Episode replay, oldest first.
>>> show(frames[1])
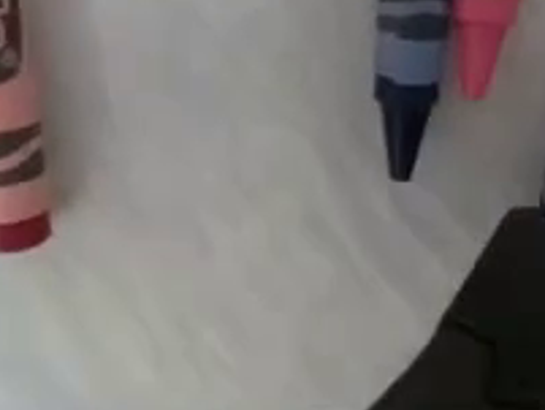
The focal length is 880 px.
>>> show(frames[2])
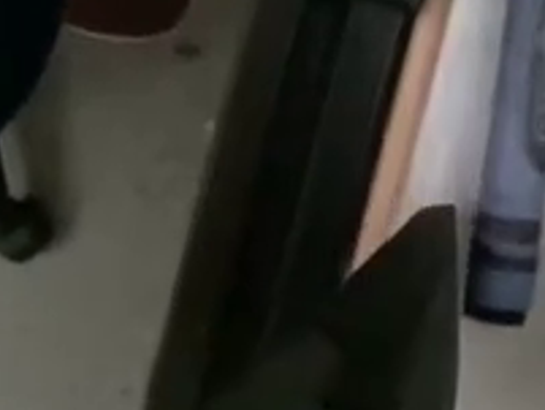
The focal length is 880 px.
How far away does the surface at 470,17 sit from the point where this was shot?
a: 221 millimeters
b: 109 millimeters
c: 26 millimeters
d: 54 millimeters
b: 109 millimeters
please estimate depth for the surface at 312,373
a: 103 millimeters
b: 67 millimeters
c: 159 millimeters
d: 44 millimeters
b: 67 millimeters
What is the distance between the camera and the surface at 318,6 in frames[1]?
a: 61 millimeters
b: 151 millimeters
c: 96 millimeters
c: 96 millimeters
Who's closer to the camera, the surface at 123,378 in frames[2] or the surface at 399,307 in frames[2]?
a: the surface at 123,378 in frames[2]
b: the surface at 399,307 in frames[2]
b: the surface at 399,307 in frames[2]
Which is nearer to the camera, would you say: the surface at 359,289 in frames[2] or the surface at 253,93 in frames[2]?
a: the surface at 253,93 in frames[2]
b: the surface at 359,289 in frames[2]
b: the surface at 359,289 in frames[2]
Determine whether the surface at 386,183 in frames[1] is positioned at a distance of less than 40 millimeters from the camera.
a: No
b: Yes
a: No
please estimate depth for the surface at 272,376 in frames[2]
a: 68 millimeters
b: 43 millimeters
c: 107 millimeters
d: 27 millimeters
a: 68 millimeters
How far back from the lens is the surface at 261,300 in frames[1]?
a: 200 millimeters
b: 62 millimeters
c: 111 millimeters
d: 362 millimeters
c: 111 millimeters
